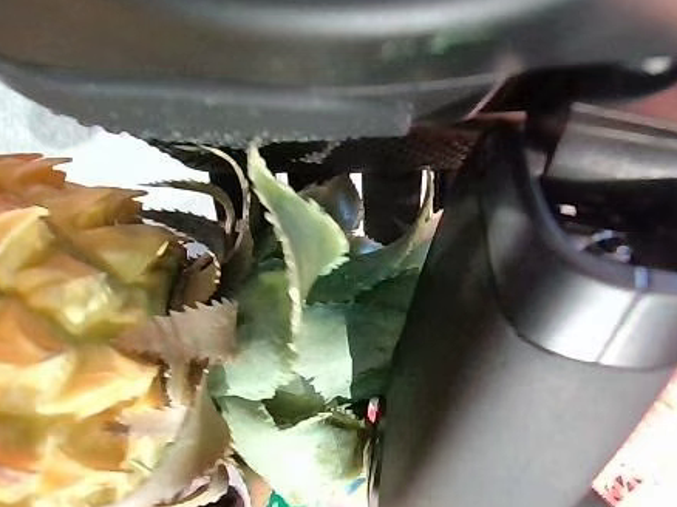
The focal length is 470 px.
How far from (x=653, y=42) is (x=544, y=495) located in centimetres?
6.2

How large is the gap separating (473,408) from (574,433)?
13 millimetres

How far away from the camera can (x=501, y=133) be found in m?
0.06

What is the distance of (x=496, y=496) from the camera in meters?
0.07

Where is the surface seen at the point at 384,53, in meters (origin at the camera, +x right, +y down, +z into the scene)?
(0.005, -0.020, 0.049)

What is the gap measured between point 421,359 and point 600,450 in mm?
27

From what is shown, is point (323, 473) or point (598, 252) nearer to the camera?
point (598, 252)

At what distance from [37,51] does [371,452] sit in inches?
3.06

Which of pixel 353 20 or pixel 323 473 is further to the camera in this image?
pixel 323 473

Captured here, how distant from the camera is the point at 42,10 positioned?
47 mm

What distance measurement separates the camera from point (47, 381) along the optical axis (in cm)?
8.5

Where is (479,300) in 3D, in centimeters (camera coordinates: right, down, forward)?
(1.7, 0.6, 5.5)

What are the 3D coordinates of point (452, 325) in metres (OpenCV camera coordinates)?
(0.015, 0.010, 0.060)

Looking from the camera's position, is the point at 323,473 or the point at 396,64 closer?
the point at 396,64

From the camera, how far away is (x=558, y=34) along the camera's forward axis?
0.153 ft

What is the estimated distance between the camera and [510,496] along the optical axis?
0.229 ft

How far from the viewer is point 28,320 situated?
0.09m

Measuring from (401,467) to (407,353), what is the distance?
22 millimetres

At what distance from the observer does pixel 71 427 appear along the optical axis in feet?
0.28

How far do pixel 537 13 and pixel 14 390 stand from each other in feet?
0.32

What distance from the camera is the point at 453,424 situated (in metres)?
0.07
